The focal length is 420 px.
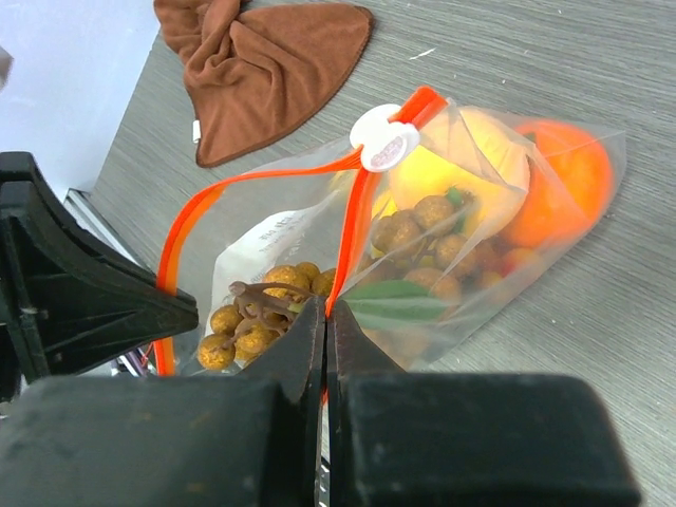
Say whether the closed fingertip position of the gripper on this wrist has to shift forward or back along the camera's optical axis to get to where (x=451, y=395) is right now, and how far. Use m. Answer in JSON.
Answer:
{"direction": "back", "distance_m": 0.116}

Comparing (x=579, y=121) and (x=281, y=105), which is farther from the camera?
(x=281, y=105)

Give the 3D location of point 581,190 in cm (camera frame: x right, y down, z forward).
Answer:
(16.3, -4.4, 26.9)

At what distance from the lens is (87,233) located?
0.21 metres

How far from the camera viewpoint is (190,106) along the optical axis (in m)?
0.55

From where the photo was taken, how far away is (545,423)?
0.03m

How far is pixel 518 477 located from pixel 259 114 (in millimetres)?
494

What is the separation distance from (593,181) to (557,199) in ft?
0.11

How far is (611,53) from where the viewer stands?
0.999 ft

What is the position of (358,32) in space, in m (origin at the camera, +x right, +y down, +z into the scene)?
(0.027, -0.229, 0.417)

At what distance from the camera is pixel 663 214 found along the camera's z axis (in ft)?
0.92

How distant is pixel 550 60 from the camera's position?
1.068ft

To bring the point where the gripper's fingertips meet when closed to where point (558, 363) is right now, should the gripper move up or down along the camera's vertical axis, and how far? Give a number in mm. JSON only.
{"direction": "down", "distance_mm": 60}

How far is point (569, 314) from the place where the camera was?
303 millimetres

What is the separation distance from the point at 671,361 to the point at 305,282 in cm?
24.7

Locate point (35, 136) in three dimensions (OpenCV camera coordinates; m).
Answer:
(-0.445, -0.182, 0.615)

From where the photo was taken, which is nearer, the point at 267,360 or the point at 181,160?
the point at 267,360

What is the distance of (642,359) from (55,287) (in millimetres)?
351

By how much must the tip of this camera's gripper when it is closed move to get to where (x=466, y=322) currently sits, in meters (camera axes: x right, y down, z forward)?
(0.107, 0.033, 0.176)

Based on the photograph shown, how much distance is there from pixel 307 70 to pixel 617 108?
0.29 m

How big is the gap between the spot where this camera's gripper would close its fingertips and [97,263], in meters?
0.12

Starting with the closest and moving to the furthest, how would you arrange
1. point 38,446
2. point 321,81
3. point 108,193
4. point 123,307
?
point 38,446
point 123,307
point 321,81
point 108,193

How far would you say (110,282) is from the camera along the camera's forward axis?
0.643 feet

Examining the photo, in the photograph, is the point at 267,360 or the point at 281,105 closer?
the point at 267,360

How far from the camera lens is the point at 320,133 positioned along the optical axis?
1.433 feet

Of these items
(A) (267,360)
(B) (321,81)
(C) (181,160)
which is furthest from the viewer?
(C) (181,160)

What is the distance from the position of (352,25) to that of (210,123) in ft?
0.69
